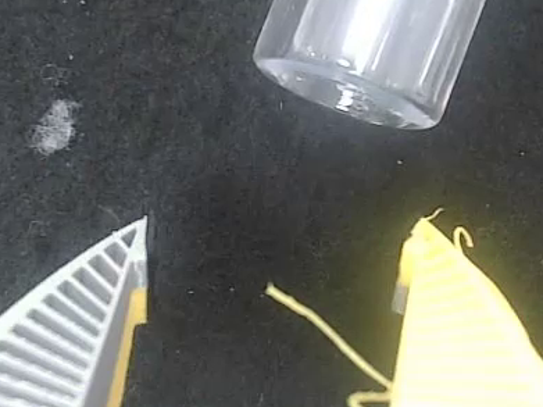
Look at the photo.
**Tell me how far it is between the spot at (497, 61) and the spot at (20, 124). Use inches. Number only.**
4.8

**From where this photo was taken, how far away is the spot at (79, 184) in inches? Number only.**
5.8

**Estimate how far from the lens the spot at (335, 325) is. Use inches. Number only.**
6.4

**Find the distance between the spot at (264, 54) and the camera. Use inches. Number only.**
5.1

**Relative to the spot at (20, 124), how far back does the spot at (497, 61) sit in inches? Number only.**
1.0

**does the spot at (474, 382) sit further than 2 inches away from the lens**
Yes

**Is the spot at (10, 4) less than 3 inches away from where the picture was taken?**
No

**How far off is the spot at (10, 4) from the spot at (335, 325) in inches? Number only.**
4.4

